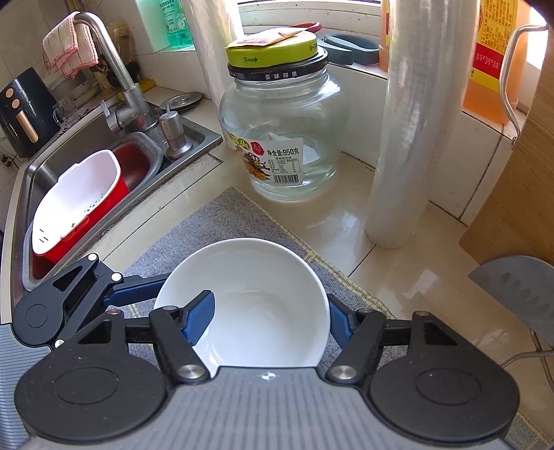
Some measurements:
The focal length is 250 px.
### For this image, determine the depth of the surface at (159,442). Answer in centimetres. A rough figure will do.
3 centimetres

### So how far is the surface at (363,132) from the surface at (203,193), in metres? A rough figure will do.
0.19 metres

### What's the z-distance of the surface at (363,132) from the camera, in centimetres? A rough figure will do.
24 centimetres

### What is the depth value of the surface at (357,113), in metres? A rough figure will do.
0.22 metres

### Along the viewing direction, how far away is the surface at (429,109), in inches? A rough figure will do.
4 inches

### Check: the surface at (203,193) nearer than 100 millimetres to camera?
no

